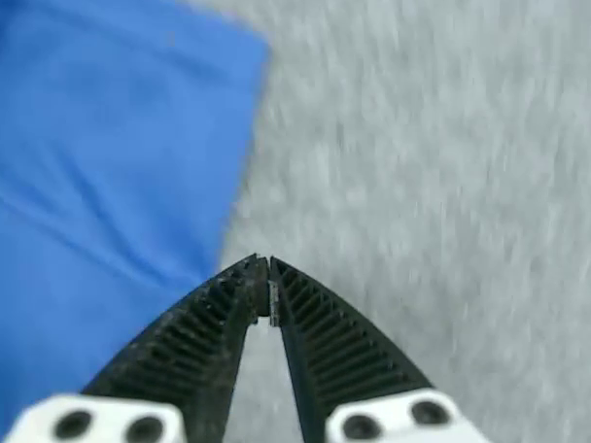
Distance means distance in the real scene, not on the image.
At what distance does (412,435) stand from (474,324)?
153 millimetres

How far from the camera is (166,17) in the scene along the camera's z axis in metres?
0.156

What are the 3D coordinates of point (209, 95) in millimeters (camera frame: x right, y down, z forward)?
(-33, -48, 166)

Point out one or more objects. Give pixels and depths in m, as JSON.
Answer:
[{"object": "blue shirt", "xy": [86, 180], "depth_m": 0.164}, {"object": "worktop", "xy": [425, 180], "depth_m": 0.190}]

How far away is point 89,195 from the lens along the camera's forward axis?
166 mm

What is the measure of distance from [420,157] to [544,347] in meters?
0.119

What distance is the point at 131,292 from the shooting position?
0.580 ft

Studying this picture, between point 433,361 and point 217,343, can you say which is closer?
point 217,343

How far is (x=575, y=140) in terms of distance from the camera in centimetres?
20.2

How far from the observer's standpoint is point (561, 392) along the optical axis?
229mm

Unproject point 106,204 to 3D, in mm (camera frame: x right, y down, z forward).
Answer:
(-72, -7, 168)

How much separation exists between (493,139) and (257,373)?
0.145 m

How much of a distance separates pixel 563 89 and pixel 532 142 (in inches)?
1.04

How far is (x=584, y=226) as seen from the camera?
0.212 meters

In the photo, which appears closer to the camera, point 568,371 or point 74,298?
point 74,298

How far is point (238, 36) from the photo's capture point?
16.4 centimetres

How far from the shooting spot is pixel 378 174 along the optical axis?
0.186m

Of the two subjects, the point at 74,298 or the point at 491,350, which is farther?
the point at 491,350
